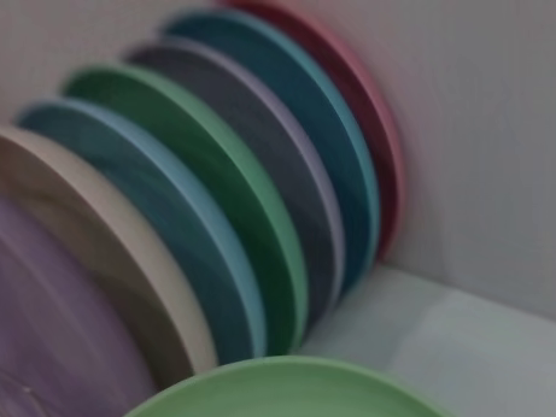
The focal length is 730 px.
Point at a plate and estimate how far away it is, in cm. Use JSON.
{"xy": [165, 192], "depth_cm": 35.1}
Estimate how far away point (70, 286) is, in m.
0.305
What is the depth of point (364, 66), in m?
0.426
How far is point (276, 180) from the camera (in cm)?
40.6
